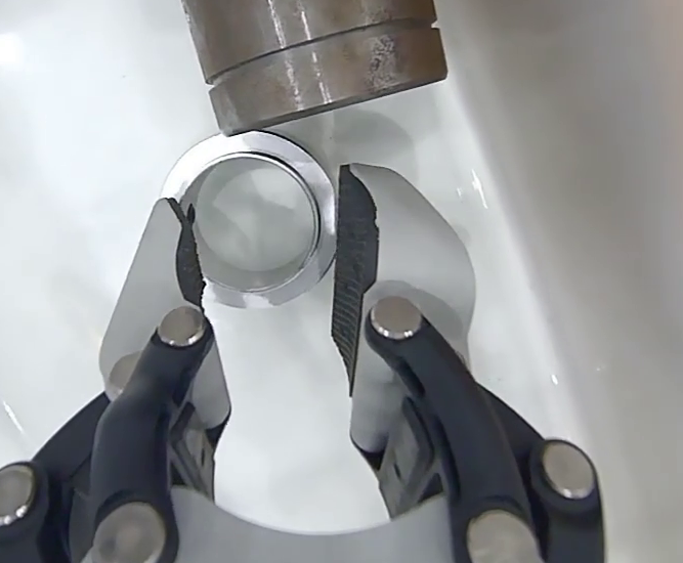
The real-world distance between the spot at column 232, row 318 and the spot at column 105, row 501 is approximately 0.089 m.
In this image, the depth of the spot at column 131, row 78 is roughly 0.124 m.
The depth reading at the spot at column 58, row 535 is 0.071 m.
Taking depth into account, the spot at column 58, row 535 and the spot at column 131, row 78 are 0.106 m apart.
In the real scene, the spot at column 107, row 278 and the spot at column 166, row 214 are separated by 0.044 m, point to point.
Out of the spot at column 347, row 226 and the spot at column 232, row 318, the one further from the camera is the spot at column 232, row 318.
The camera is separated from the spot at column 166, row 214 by 0.116 m.
